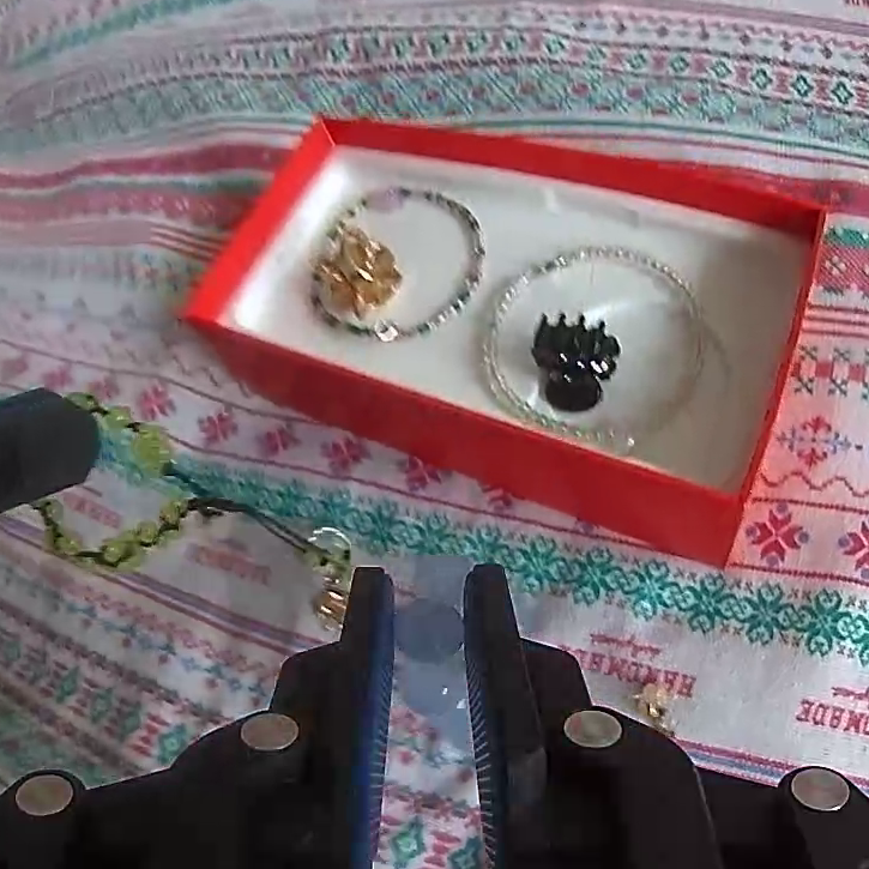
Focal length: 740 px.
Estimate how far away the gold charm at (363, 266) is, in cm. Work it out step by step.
Physical span ~ 2.6 cm
Endpoints: (334, 307), (380, 243)
Apparent span = sqrt((380 - 334)**2 + (307 - 243)**2) = 79 px
Distance from the camera = focal length * physical span / apparent span = 740 * 2.6 / 79 = 24.4 cm
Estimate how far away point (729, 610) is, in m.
0.19
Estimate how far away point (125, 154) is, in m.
0.36
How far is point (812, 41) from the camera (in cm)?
27.1
